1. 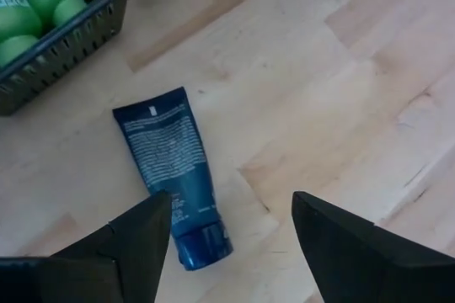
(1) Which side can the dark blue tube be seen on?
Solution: Left
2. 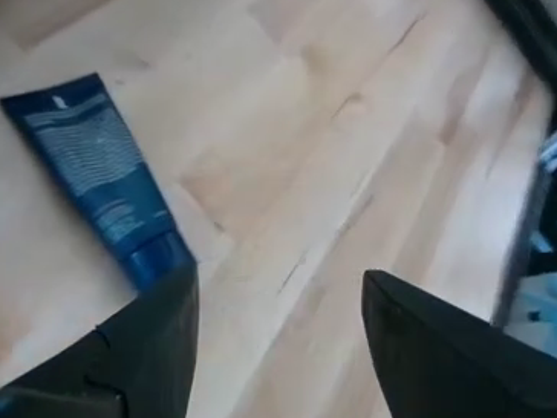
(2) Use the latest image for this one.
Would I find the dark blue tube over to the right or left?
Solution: Left
